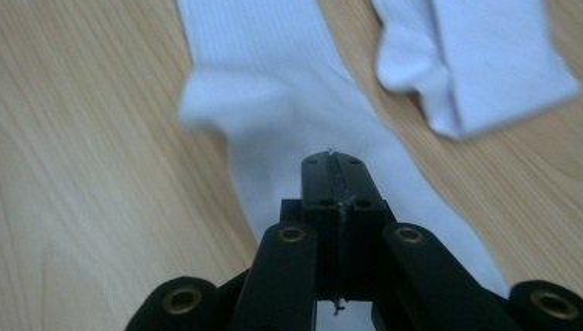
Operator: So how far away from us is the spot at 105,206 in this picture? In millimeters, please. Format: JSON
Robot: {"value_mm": 137}
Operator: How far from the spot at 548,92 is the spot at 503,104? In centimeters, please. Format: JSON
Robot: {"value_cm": 3.3}
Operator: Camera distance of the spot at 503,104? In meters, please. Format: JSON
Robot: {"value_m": 0.164}
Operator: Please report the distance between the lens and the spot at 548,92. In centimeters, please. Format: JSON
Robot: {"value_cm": 17.4}
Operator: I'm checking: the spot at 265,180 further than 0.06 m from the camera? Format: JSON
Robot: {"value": true}
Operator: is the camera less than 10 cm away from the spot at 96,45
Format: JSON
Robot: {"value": false}
